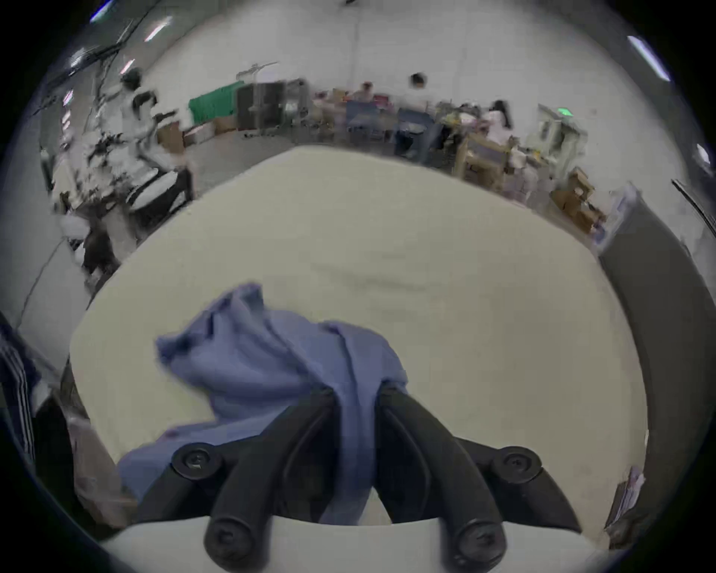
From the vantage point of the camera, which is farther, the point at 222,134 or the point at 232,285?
the point at 222,134

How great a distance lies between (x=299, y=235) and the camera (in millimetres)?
502

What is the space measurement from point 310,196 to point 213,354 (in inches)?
23.25

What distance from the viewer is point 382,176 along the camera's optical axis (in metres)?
0.861

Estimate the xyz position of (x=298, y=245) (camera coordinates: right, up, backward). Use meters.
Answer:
(-0.139, 0.099, -0.476)

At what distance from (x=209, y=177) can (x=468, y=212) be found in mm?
3000

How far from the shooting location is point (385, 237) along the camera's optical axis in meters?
0.534

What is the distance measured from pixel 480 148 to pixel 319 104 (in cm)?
260.4

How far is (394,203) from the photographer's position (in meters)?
0.674

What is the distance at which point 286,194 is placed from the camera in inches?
25.78

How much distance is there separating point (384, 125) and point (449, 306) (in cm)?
331.1

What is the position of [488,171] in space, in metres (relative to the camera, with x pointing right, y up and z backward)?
(1.594, 1.424, -2.017)

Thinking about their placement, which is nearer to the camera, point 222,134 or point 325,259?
point 325,259

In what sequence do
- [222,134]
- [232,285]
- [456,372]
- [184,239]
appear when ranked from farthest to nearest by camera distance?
1. [222,134]
2. [184,239]
3. [232,285]
4. [456,372]

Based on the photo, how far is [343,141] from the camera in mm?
3188

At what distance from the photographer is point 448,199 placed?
789 millimetres

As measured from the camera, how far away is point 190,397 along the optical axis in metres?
0.223
